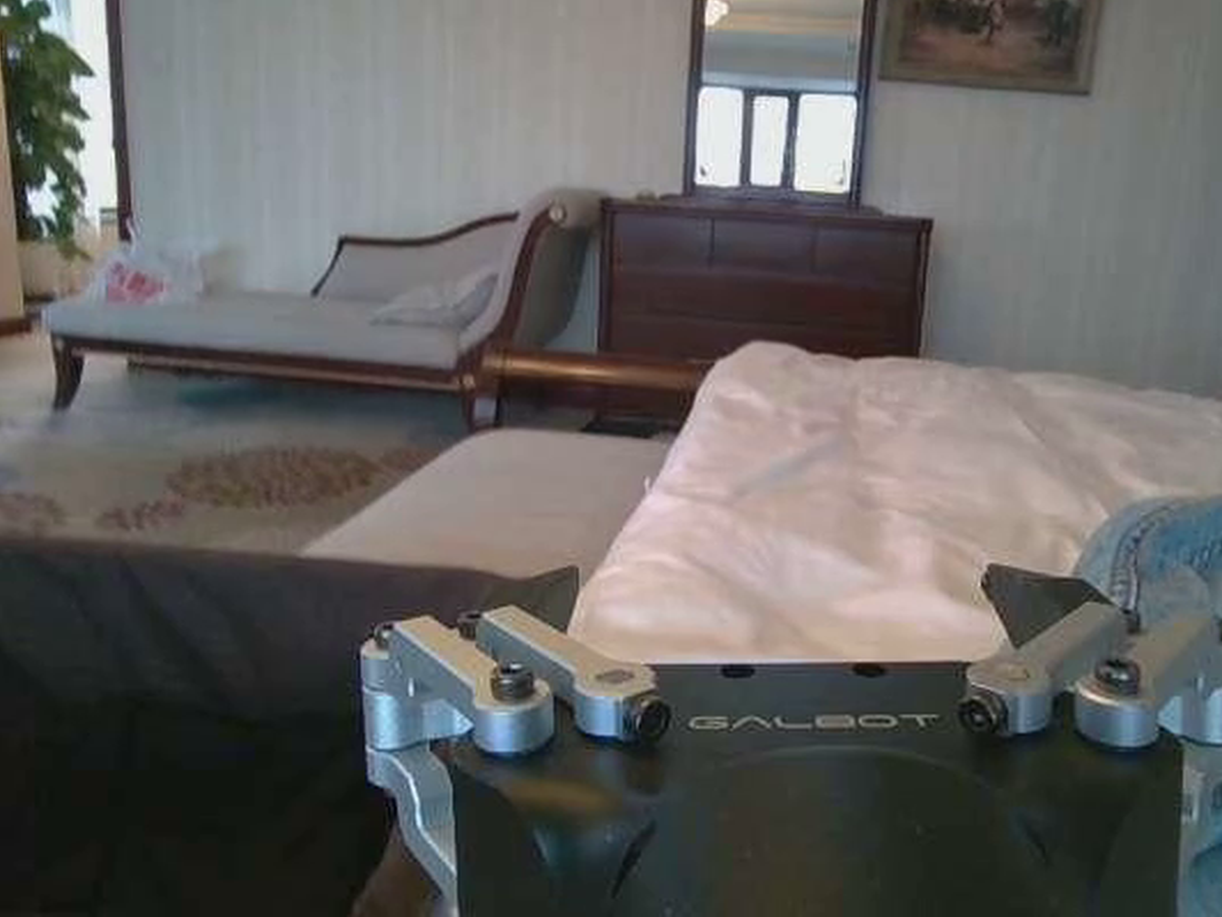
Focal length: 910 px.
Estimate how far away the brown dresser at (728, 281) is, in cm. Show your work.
True size: about 113.8 cm
Edge pixels: (602, 273), (921, 294)
Size in the image = sqrt((921 - 602)^2 + (294 - 273)^2) = 320 px
Distance from the camera = focal length * true size / size in the image = 910 * 113.8 / 320 = 323.6 cm
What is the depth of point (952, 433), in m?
1.187
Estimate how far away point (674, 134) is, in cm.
364.9
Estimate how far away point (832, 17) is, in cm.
349.5
